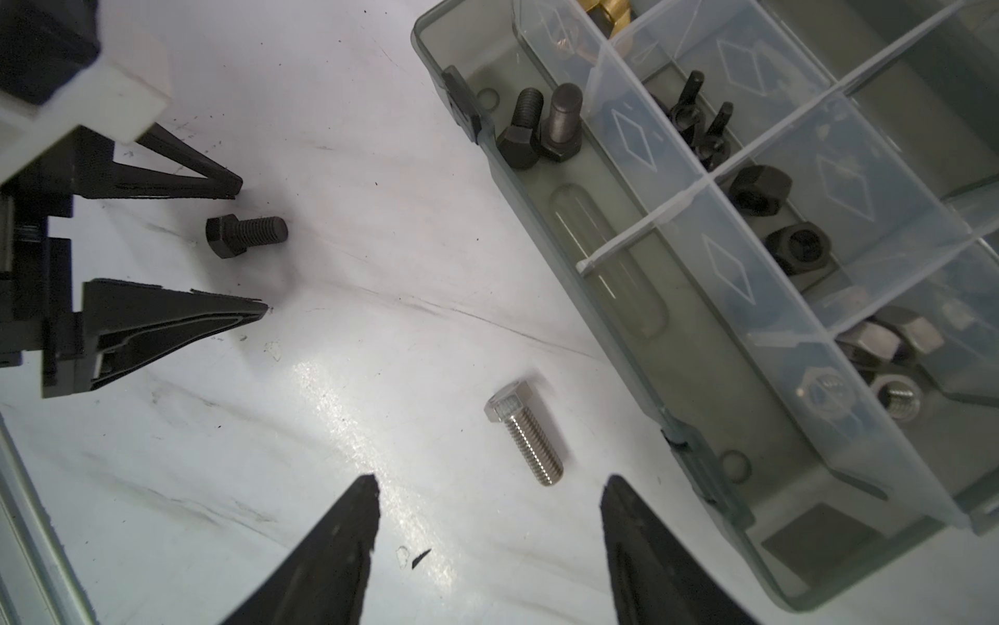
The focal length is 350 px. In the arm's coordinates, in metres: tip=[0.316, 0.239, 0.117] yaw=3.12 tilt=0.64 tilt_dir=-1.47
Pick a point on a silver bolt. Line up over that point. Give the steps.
Silver bolt: pixel (526, 437)
Spot straight below the gripper: (508, 438)
Offset right in the image ≈ 0.010 m
Offset up in the image ≈ 0.001 m
Image right, in the arm's axes = (cos(yaw), sin(yaw)) = (cos(3.12), sin(3.12)) = (-1.000, 0.022)
Image up, in the arm's axes = (-sin(yaw), cos(yaw)) = (-0.022, -1.000)
Move = offset right * image right + offset up * image up = 0.010 * (-1.000, 0.022) + 0.001 * (-0.022, -1.000) = (-0.010, -0.001) m
Goal = tip + move = (0.316, 0.239) + (-0.010, -0.001) = (0.306, 0.238) m
Length of the move = sqrt((-0.010)^2 + (-0.001)^2) = 0.010 m
Lined up before moving (within 0.02 m)? 0.010 < 0.02, so yes
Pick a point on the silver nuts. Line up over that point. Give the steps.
Silver nuts: pixel (891, 341)
Spot straight below the gripper: (508, 438)
Offset right in the image ≈ 0.175 m
Offset up in the image ≈ 0.046 m
Image right, in the arm's axes = (cos(yaw), sin(yaw)) = (cos(3.12), sin(3.12)) = (-1.000, 0.022)
Image up, in the arm's axes = (-sin(yaw), cos(yaw)) = (-0.022, -1.000)
Move = offset right * image right + offset up * image up = 0.175 * (-1.000, 0.022) + 0.046 * (-0.022, -1.000) = (-0.176, -0.042) m
Goal = tip + move = (0.316, 0.239) + (-0.176, -0.042) = (0.140, 0.197) m
Length of the move = sqrt((-0.176)^2 + (-0.042)^2) = 0.181 m
Lined up before moving (within 0.02 m)? 0.181 >= 0.02, so no
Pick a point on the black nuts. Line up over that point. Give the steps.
Black nuts: pixel (759, 190)
Spot straight below the gripper: (508, 438)
Offset right in the image ≈ 0.128 m
Offset up in the image ≈ 0.118 m
Image right, in the arm's axes = (cos(yaw), sin(yaw)) = (cos(3.12), sin(3.12)) = (-1.000, 0.022)
Image up, in the arm's axes = (-sin(yaw), cos(yaw)) = (-0.022, -1.000)
Move = offset right * image right + offset up * image up = 0.128 * (-1.000, 0.022) + 0.118 * (-0.022, -1.000) = (-0.131, -0.115) m
Goal = tip + move = (0.316, 0.239) + (-0.131, -0.115) = (0.185, 0.124) m
Length of the move = sqrt((-0.131)^2 + (-0.115)^2) = 0.174 m
Lined up before moving (within 0.02 m)? 0.174 >= 0.02, so no
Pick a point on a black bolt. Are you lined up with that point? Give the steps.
Black bolt: pixel (244, 234)
Spot straight below the gripper: (508, 438)
Offset right in the image ≈ -0.159 m
Offset up in the image ≈ 0.108 m
Image right, in the arm's axes = (cos(yaw), sin(yaw)) = (cos(3.12), sin(3.12)) = (-1.000, 0.022)
Image up, in the arm's axes = (-sin(yaw), cos(yaw)) = (-0.022, -1.000)
Move = offset right * image right + offset up * image up = -0.159 * (-1.000, 0.022) + 0.108 * (-0.022, -1.000) = (0.157, -0.111) m
Goal = tip + move = (0.316, 0.239) + (0.157, -0.111) = (0.473, 0.128) m
Length of the move = sqrt(0.157^2 + (-0.111)^2) = 0.192 m
Lined up (within 0.02 m)? 0.192 >= 0.02, so no
